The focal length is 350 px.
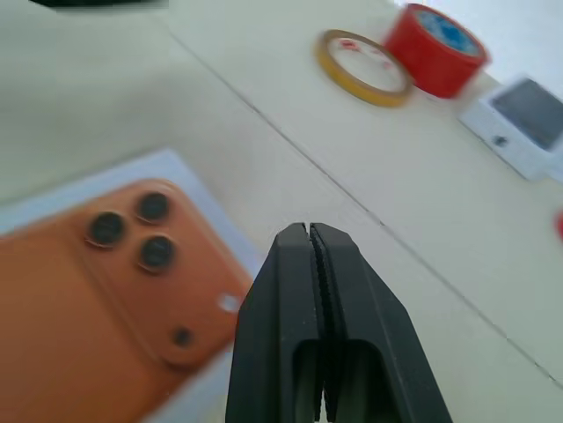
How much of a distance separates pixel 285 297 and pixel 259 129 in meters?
0.201

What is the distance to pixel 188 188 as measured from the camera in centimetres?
19.8

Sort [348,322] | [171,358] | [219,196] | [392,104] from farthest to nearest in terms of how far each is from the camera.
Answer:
1. [392,104]
2. [219,196]
3. [171,358]
4. [348,322]

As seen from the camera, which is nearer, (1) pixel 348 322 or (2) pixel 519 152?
(1) pixel 348 322

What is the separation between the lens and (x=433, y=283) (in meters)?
0.222

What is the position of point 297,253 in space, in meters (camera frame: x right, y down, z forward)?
(0.005, 0.009, 0.077)

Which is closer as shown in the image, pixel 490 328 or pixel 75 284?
pixel 75 284

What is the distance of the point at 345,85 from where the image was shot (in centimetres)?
32.2

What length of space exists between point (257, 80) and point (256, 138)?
0.070 meters

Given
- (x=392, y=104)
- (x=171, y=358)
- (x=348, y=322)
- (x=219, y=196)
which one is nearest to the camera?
(x=348, y=322)

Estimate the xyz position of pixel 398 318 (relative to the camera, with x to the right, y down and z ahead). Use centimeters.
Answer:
(2.3, 2.0, 6.5)

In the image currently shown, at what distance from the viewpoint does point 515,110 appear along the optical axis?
367mm

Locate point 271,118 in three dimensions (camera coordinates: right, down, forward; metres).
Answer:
(-0.004, -0.070, 0.264)

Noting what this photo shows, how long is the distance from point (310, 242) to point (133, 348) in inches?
3.39

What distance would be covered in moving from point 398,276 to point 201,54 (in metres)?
0.227

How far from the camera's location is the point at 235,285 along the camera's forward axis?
15.9cm

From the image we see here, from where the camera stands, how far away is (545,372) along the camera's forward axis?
0.211 meters

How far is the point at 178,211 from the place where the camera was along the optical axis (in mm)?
170

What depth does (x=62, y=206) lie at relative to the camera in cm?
16.9

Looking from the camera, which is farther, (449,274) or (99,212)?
(449,274)

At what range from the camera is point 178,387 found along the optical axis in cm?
13.7

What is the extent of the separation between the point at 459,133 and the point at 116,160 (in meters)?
0.326

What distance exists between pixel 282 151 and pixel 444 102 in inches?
9.54
